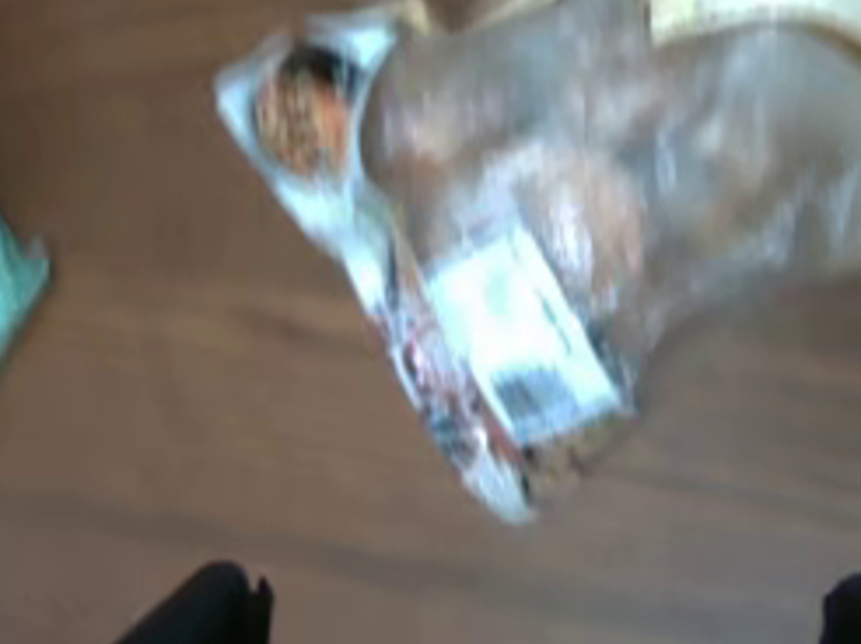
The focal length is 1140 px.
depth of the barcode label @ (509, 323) About 28.0 centimeters.
